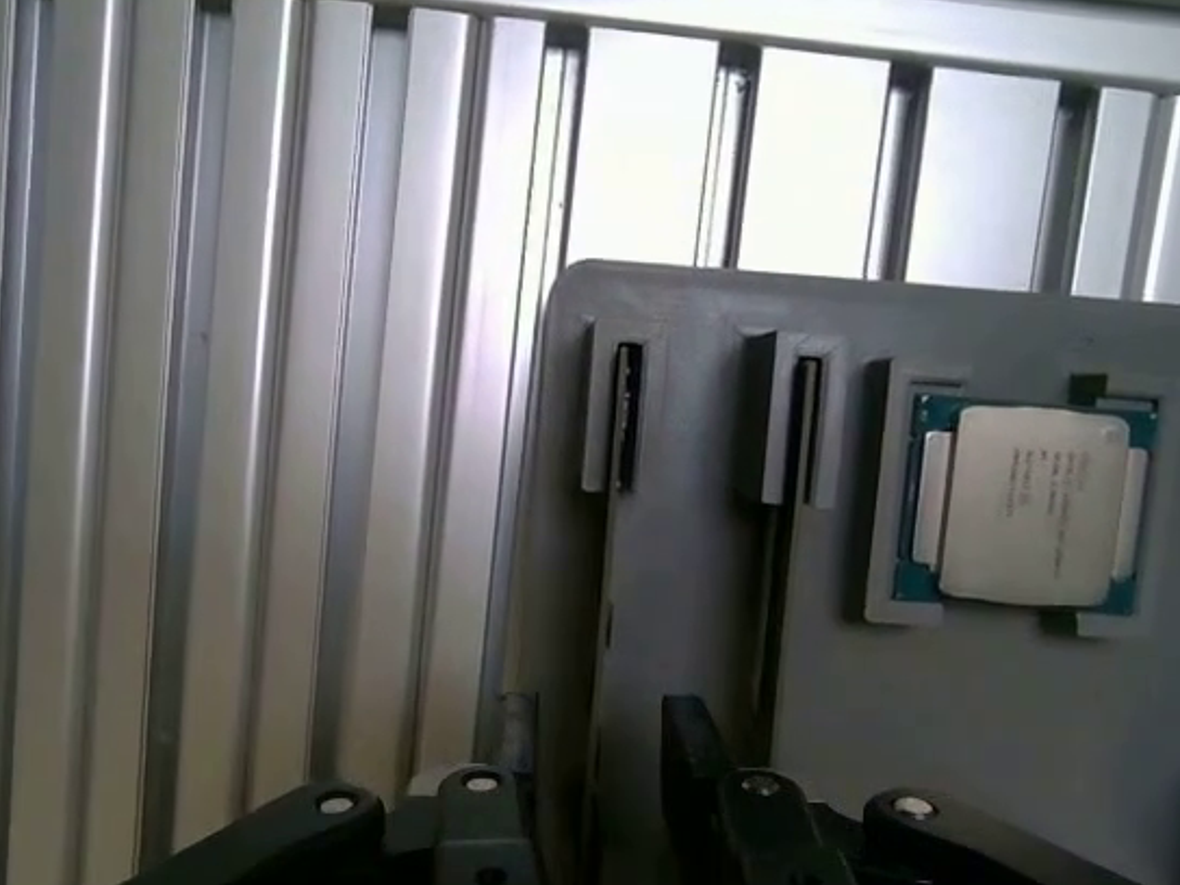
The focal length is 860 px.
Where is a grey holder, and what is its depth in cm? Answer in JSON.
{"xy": [686, 510], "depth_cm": 19.3}
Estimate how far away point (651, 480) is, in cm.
19.3
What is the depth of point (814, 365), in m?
0.164
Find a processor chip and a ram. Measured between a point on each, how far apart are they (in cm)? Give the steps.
Processor chip: at (1033, 499), depth ≈ 18.0 cm
Ram: at (599, 599), depth ≈ 19.1 cm
Offset in the image plane ≈ 9.4 cm
Depth offset = 19.1 - 18.0 = 1.1 cm
Straight-line distance = sqrt(offset in the image plane^2 + depth offset^2) = sqrt(9.4^2 + 1.1^2) = 9.5 cm
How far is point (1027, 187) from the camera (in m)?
0.196
